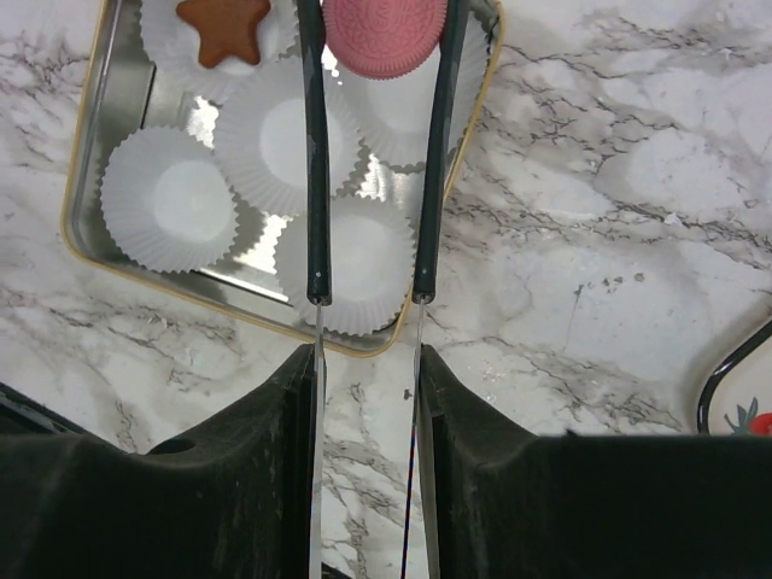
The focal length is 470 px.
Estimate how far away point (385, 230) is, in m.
0.273
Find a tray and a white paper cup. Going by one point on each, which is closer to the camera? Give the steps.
Tray: at (127, 97), depth ≈ 25.4 cm
White paper cup: at (167, 199), depth ≈ 28.1 cm
Depths: 25.4 < 28.1
Answer: tray
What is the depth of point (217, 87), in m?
0.257
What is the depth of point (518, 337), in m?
0.289
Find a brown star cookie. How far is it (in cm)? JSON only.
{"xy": [226, 23], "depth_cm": 25.3}
